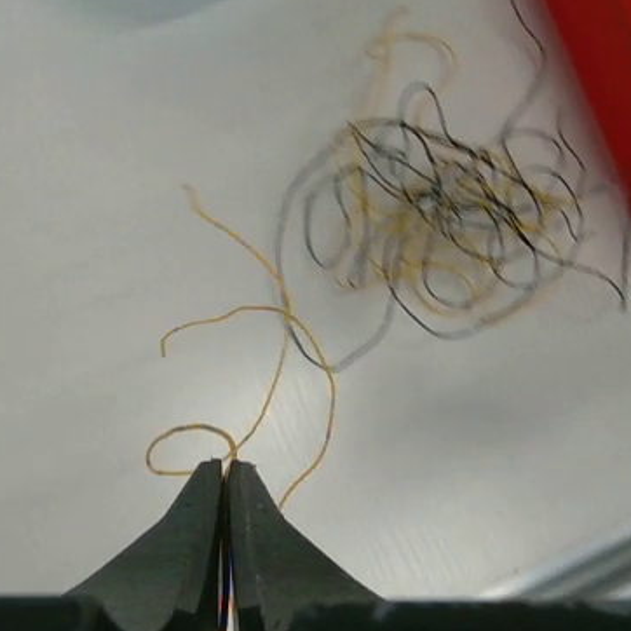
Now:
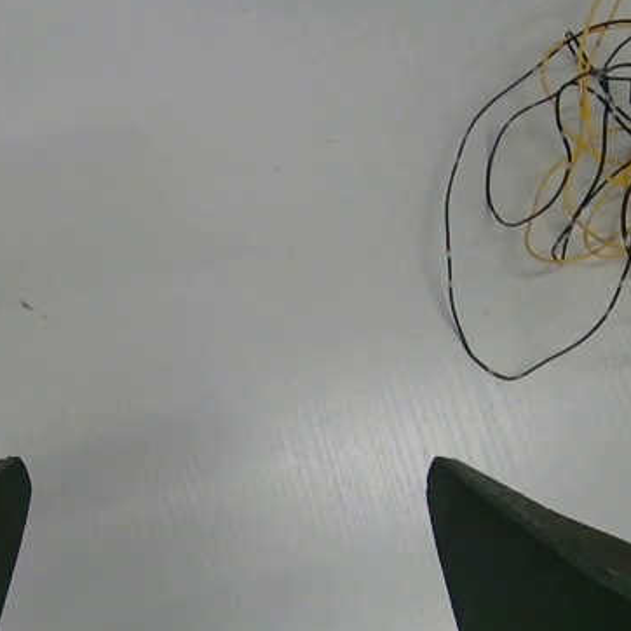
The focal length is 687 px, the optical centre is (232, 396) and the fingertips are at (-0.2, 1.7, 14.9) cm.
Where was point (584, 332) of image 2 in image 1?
[382, 330]
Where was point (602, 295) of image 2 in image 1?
[389, 305]
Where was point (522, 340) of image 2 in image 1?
[339, 341]
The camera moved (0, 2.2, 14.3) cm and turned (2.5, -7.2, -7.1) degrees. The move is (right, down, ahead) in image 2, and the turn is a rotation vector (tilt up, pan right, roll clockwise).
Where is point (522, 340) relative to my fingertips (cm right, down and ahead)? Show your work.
Match in image 1: (339, 341)
Lens distortion: small
Without the rotation = (339, 341) rotated by (-2.5, 7.2, 7.1) degrees = (433, 389)
Shift in x = 433 - 522 = -89 px
Pixels from centre = 433 - 232 = 201 px
Depth = (focal length * move right - pixels from centre * move ahead) / shift = (687 * 0 - 201 * 14.3) / (-89) = (0 - 2874.3) / (-89) = -2874.3 / (-89) = 32.3 cm
Right of the camera = (x - centre x) * depth / focal length = (522 - 232) * 32.3 / 687 = 13.6 cm
Down from the camera = (y - centre y) * depth / focal length = (340 - 396) * 32.3 / 687 = -2.6 cm
From the fingertips = (right, down, depth) - fingertips = (13.6, -2.6, 32.3) - (-0.2, 1.7, 14.9) = (13.8, -4.3, 17.4) cm
If I closed now, would that point be between the fingertips? no
